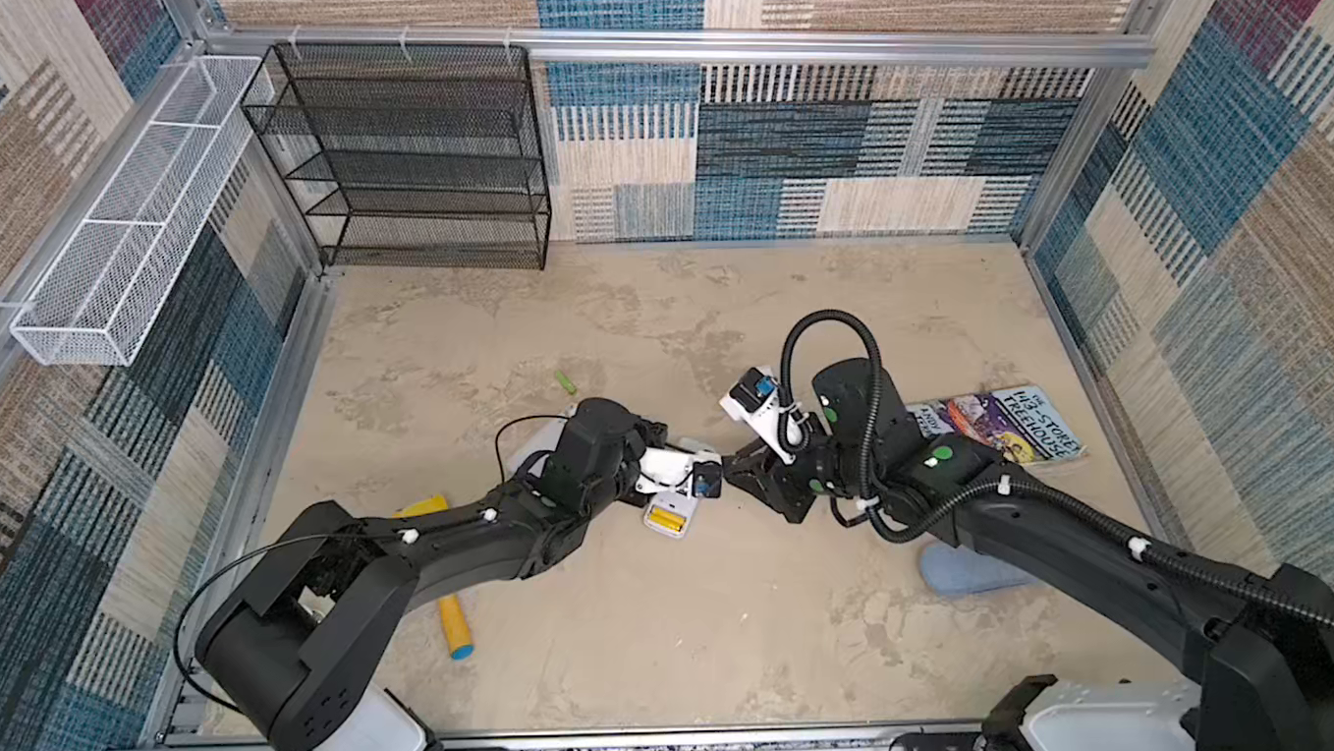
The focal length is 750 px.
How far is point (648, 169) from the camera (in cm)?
116.7
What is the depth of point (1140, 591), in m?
0.472
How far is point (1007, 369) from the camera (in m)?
1.079
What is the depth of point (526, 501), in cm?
66.3
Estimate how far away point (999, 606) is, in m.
0.862
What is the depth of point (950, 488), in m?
0.578
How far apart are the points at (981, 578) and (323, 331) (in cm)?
96.8
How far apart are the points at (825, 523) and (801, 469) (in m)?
0.247
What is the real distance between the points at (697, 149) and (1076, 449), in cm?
66.4
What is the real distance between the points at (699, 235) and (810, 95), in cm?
29.9
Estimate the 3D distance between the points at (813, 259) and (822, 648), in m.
0.617
